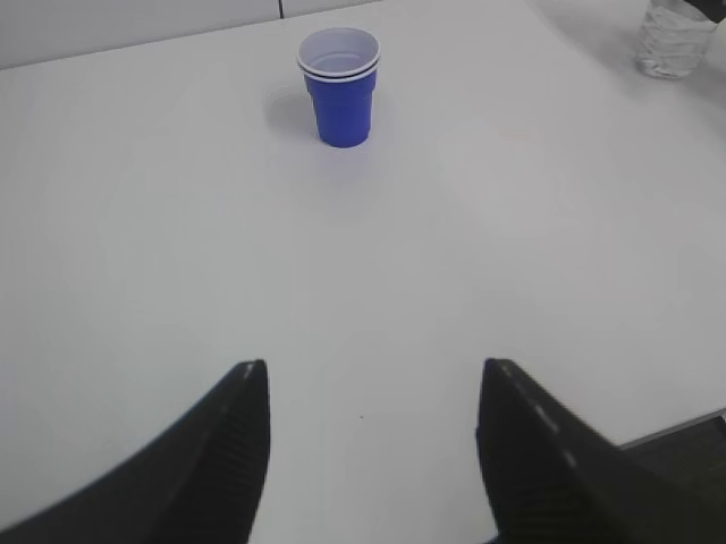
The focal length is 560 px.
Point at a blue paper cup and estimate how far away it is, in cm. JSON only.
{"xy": [339, 86], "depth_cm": 46.7}
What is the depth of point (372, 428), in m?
0.354
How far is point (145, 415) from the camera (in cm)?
36.5
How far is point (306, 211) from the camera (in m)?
0.476
